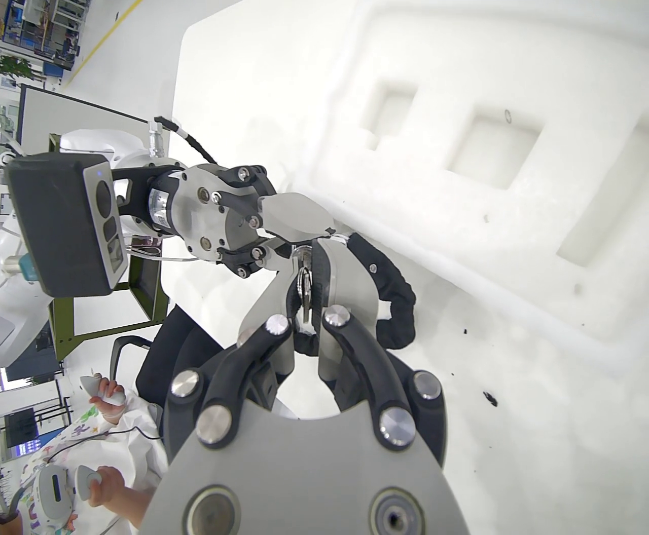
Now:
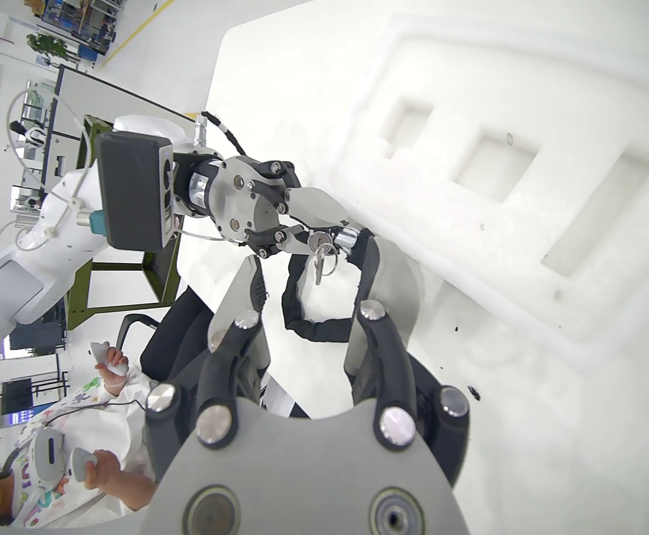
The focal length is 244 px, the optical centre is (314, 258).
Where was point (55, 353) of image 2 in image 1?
[54, 380]
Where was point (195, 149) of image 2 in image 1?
[152, 160]
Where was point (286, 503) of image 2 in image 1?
on the gripper
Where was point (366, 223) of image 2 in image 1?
[356, 225]
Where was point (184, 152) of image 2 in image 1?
[139, 166]
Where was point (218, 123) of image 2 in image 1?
[176, 129]
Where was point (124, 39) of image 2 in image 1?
[89, 52]
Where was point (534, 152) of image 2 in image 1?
[537, 130]
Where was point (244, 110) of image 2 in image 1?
[211, 112]
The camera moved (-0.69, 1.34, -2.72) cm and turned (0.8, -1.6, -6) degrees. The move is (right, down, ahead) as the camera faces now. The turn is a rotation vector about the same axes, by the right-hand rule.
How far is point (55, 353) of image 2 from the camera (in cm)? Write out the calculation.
Match in image 1: (54, 380)
Lens distortion: too large to triangulate
Depth ≈ 485.0 cm
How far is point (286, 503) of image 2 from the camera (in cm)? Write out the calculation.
Match in image 1: it moves with the camera, so can't triangulate
Depth ≈ 4.6 cm
